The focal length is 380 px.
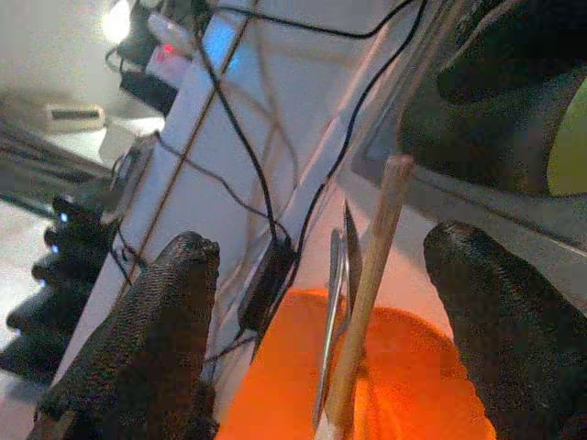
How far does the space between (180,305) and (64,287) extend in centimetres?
61.6

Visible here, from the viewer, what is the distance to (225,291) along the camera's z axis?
55.0cm

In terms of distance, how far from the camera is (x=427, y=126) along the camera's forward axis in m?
0.399

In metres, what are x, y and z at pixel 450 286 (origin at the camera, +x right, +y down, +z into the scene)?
(0.037, 0.016, 0.090)

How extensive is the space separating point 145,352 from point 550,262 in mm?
165

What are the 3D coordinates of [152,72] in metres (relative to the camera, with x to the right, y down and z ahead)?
(-0.198, -0.203, 0.504)

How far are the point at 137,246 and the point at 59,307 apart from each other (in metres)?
0.223

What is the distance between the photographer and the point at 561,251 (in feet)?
0.516

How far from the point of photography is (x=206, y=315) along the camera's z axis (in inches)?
3.66

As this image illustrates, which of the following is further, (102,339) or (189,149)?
(189,149)

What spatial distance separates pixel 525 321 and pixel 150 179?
481mm

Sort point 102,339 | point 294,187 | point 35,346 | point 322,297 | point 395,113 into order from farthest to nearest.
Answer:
point 35,346
point 294,187
point 395,113
point 322,297
point 102,339

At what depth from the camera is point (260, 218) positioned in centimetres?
51.8

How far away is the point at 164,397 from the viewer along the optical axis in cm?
6.8

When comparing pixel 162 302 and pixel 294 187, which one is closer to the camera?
pixel 162 302

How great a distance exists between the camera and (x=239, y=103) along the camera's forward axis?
463 millimetres

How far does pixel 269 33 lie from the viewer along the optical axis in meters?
0.444
